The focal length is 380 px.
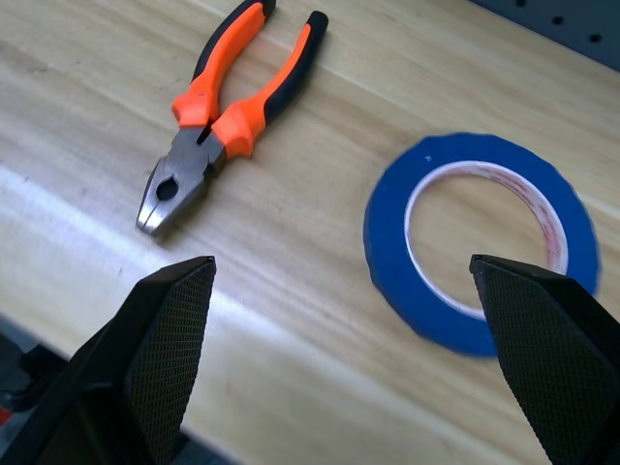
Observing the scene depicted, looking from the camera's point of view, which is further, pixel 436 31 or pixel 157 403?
pixel 436 31

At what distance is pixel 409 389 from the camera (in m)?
0.170

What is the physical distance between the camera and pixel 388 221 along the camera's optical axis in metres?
0.191

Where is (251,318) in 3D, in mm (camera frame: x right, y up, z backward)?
(-24, -38, -171)

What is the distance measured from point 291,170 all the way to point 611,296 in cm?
17.7

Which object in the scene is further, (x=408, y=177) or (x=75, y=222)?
(x=408, y=177)

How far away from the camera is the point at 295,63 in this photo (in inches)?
7.99

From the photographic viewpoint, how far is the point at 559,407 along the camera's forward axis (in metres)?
0.068

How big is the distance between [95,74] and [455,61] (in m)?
0.207

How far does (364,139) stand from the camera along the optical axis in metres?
0.206

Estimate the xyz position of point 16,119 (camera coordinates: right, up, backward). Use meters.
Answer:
(-0.143, 0.056, -0.187)

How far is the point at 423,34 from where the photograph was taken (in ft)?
0.774

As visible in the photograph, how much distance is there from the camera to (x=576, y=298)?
70mm

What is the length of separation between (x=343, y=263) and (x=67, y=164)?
0.467 feet

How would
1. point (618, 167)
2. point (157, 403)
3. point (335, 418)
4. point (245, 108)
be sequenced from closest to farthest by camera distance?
point (157, 403) < point (335, 418) < point (245, 108) < point (618, 167)

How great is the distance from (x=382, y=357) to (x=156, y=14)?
8.74 inches

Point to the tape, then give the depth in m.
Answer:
(481,239), 0.197 m

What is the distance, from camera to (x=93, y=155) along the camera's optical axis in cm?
18.6
